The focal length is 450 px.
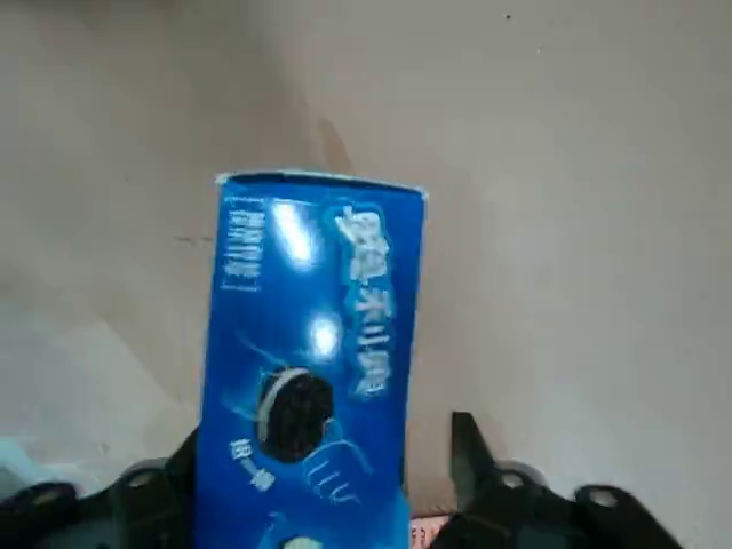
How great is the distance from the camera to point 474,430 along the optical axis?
0.156 meters

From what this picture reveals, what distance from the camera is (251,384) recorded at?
15.9 cm

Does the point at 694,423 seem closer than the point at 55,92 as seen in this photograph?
No

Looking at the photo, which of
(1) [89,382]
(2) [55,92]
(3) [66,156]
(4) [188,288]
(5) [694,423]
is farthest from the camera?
(1) [89,382]

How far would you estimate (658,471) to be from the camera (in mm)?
667

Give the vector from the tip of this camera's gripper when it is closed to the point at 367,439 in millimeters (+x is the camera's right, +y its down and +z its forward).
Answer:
(8, 8, 9)

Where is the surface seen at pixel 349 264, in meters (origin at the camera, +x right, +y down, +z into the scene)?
(-0.007, -0.006, 0.160)

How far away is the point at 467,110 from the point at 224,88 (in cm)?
22.8

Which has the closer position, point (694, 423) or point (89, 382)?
point (694, 423)

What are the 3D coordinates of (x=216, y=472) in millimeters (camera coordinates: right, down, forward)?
(-55, 69, 159)

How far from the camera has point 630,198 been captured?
0.443 m

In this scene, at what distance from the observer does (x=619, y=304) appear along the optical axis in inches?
20.16

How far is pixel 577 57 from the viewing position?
37.9 centimetres

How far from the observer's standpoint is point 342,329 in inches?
6.33

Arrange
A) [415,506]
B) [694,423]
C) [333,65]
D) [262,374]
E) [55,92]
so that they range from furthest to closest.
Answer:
1. [415,506]
2. [694,423]
3. [55,92]
4. [333,65]
5. [262,374]

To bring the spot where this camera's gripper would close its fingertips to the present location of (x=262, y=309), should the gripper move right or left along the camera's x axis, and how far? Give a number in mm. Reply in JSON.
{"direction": "left", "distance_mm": 29}

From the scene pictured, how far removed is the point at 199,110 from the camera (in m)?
0.429

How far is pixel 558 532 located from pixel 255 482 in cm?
10.7

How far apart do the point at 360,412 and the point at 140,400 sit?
2.045 feet

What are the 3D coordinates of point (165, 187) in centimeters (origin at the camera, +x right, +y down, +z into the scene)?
(-21.8, -10.1, 47.5)

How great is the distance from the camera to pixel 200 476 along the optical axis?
0.113 m

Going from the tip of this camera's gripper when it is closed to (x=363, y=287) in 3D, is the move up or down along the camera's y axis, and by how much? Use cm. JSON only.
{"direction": "up", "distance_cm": 4.8}

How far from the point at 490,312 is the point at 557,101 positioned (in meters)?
0.242

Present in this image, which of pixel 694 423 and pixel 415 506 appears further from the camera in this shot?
pixel 415 506

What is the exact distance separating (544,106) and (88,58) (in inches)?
16.77

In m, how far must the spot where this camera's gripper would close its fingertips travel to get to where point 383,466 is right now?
0.026

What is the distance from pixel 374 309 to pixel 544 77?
0.334 metres
